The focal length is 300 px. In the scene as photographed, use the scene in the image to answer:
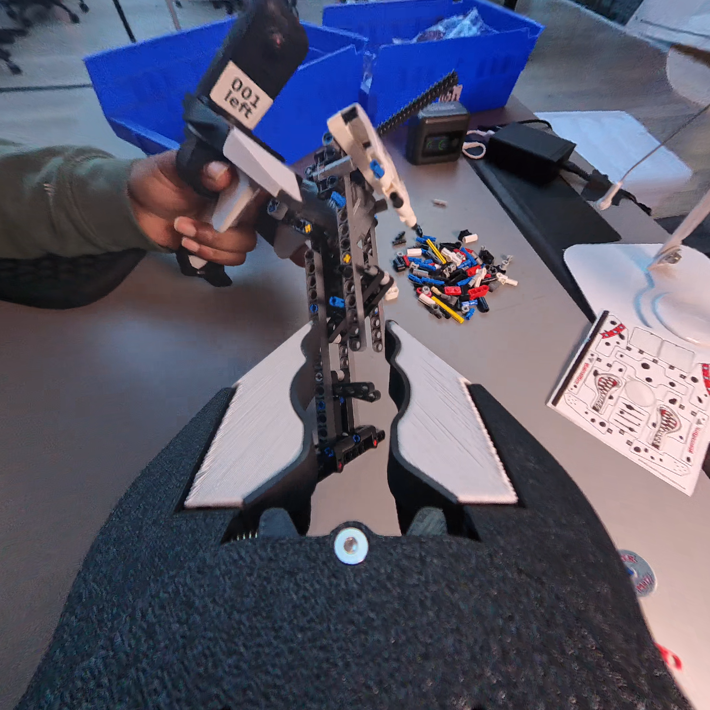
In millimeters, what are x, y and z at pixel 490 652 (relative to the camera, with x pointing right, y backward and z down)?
(19, -41, 41)

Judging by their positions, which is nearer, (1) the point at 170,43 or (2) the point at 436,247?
(2) the point at 436,247

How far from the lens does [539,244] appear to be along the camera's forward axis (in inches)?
13.76

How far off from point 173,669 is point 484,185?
0.50 meters

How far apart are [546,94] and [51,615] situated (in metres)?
3.39

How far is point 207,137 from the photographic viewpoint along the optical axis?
6.99 inches

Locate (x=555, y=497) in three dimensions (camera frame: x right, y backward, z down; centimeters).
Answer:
(4.3, -6.4, 3.0)

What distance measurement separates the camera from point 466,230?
34.7 centimetres

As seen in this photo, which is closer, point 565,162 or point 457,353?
point 457,353

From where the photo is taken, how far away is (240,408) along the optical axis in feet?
0.28

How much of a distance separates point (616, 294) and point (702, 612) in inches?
10.14

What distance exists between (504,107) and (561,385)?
557mm

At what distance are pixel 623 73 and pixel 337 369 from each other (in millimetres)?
4030

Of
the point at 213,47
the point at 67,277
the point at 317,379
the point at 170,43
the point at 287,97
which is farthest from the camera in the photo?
the point at 213,47

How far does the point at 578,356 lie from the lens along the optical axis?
266 millimetres

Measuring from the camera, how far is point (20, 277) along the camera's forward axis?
27.9 centimetres

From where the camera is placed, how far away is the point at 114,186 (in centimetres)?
24.0

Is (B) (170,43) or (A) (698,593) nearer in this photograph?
(A) (698,593)

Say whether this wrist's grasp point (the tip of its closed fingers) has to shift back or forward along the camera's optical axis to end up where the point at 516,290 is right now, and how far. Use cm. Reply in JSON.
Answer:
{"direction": "forward", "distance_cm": 15.8}

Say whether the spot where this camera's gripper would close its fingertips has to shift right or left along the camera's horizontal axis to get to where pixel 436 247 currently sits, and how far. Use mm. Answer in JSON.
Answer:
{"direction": "right", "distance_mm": 93}

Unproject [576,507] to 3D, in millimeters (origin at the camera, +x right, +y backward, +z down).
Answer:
(46, -62, 32)

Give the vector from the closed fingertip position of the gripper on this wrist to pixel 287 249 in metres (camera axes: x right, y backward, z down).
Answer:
(-0.053, -0.082, -0.069)

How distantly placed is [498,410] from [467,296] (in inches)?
9.17

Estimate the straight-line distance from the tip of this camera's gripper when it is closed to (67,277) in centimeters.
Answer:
30.7

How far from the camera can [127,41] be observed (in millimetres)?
2637

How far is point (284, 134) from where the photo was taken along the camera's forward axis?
38.4 cm

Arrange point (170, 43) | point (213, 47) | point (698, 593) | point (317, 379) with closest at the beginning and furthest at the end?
1. point (317, 379)
2. point (698, 593)
3. point (170, 43)
4. point (213, 47)
